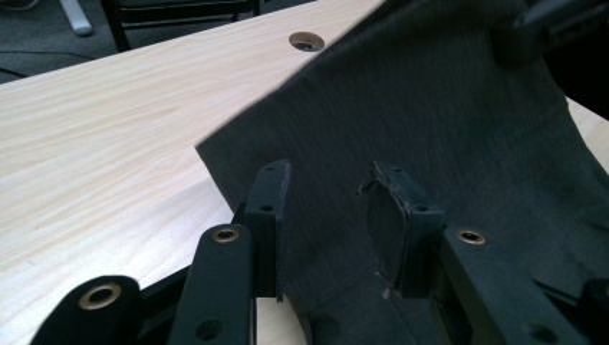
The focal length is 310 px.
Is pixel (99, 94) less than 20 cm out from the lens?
nope
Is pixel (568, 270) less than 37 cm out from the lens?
yep
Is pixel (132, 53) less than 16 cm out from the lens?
nope
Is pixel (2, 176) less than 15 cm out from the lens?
nope
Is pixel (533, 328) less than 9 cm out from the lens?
yep
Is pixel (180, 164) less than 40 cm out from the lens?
yep
